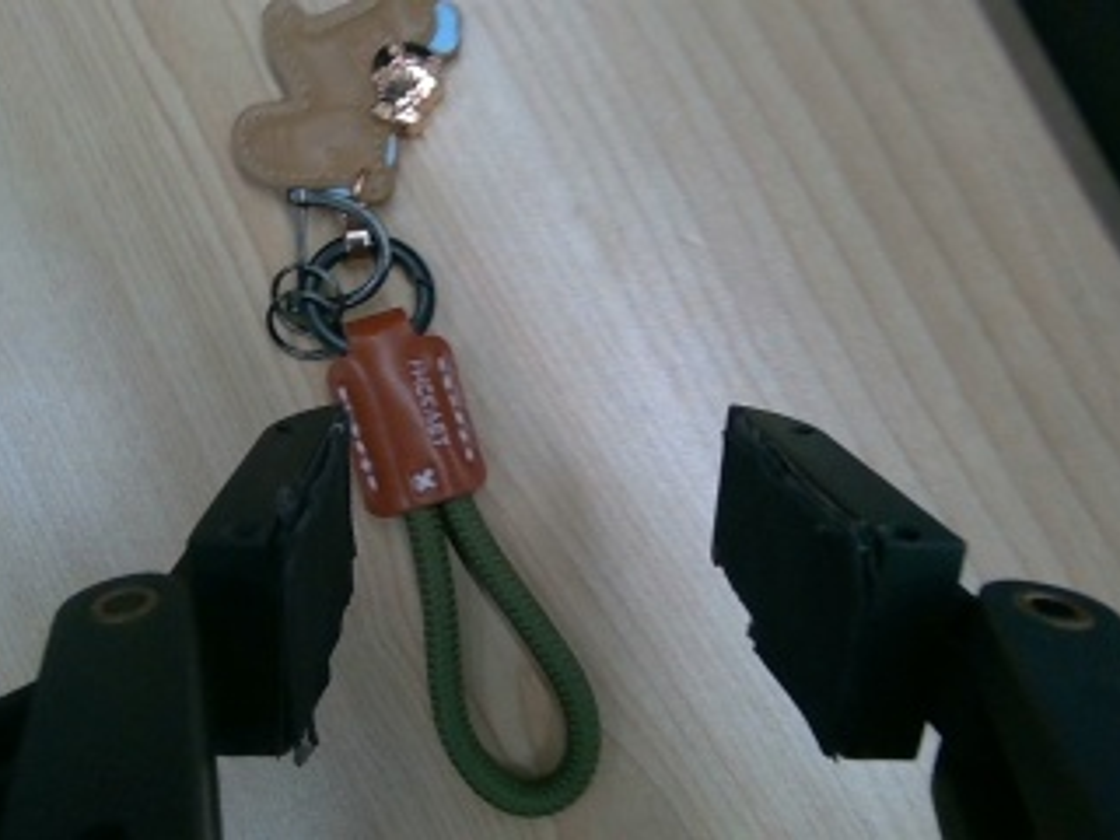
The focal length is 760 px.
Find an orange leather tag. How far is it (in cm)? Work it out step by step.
Pixel: (411, 421)
Endpoints: (375, 316), (431, 501)
Size in pixels = √((431 − 375)² + (501 − 316)²) = 193 px
Actual size ≈ 3.8 cm
Distance from the camera = focal length × actual size / size in pixels = 760 × 3.8 / 193 = 15.0 cm
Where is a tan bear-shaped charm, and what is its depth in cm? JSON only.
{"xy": [330, 78], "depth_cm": 16.2}
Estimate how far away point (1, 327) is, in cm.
16.2
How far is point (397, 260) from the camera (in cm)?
15.9
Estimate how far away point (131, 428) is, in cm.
16.1
